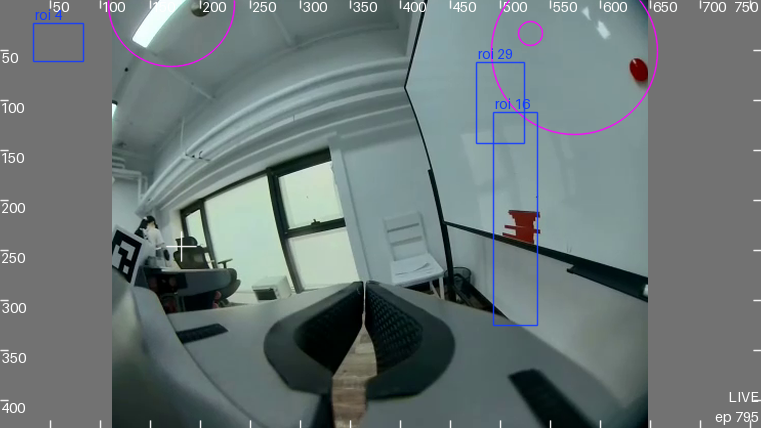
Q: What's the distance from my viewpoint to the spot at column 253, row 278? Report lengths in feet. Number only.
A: 5.9
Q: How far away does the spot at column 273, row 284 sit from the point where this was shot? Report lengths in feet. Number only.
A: 5.0
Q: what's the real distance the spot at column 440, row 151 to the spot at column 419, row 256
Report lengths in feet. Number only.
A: 3.4
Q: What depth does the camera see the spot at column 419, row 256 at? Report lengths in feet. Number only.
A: 4.8
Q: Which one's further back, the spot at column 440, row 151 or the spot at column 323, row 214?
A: spot at column 323, row 214
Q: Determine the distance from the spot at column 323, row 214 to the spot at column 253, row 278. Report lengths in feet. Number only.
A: 5.1
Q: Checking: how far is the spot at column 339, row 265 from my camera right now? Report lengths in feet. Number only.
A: 6.0
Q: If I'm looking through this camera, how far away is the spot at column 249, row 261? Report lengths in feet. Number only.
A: 5.9
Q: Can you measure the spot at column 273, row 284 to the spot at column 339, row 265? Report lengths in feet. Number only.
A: 2.8
